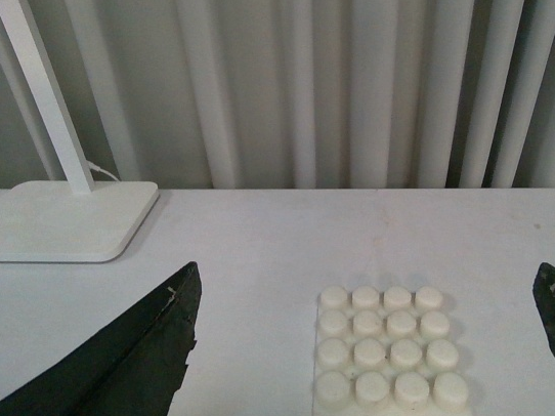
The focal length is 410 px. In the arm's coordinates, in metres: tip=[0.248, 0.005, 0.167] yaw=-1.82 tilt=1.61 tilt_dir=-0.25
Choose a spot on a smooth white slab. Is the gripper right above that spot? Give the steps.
Smooth white slab: pixel (267, 248)
Going straight down, the gripper lands: below the picture
Gap right in the picture ≈ -0.083 m
Gap up in the picture ≈ 0.318 m
Picture right, in the arm's axes = (cos(yaw), sin(yaw)) = (cos(-1.82), sin(-1.82)) = (-0.247, -0.969)
Picture up, in the arm's axes = (-sin(yaw), cos(yaw)) = (0.969, -0.247)
Move = gap right × picture right + gap up × picture up = -0.083 × (-0.247, -0.969) + 0.318 × (0.969, -0.247) = (0.329, 0.002) m
New position = tip + move = (0.248, 0.005) + (0.329, 0.002) = (0.577, 0.007) m
Length of the move = √(0.329² + 0.002²) = 0.329 m
Lined up (within 0.02 m)? 0.329 ≥ 0.02, so no
